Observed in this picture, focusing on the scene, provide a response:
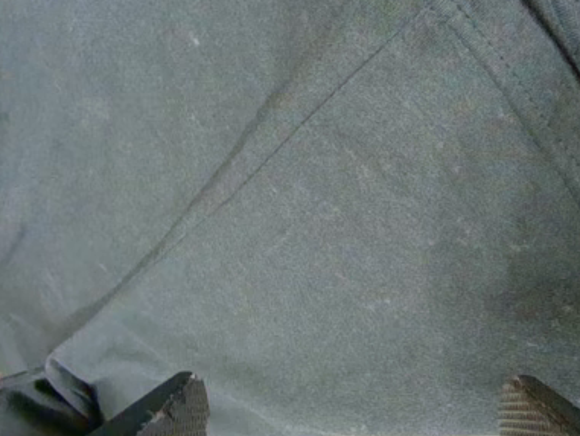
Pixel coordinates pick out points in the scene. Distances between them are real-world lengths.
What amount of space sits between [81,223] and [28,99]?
75 millimetres

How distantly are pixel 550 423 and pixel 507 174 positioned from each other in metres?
0.085

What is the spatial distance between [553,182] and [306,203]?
9.2 cm

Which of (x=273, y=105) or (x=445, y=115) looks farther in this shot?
(x=273, y=105)

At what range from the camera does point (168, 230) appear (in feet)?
0.854

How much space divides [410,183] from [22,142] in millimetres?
259

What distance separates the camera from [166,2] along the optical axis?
0.198 metres

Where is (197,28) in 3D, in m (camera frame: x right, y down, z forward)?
(-0.035, -0.072, 0.193)

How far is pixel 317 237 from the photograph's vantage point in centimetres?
19.6

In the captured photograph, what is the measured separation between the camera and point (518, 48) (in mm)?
123

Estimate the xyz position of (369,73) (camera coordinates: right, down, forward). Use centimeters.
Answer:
(2.5, -4.6, 15.4)

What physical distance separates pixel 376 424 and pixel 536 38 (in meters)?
0.170

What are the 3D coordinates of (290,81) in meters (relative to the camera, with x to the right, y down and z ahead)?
(0.001, -0.048, 0.175)

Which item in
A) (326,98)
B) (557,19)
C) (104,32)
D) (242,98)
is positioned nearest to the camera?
(557,19)

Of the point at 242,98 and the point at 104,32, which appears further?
the point at 104,32

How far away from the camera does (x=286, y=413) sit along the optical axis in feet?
0.820

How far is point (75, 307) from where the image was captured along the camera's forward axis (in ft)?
1.220

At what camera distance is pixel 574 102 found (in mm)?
119

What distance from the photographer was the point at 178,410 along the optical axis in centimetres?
8.5

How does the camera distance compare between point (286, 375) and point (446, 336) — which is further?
point (286, 375)

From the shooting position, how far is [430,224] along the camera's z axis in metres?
0.161

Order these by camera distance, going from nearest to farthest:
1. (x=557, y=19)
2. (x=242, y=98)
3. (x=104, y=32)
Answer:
(x=557, y=19) < (x=242, y=98) < (x=104, y=32)

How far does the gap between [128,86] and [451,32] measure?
0.154 meters
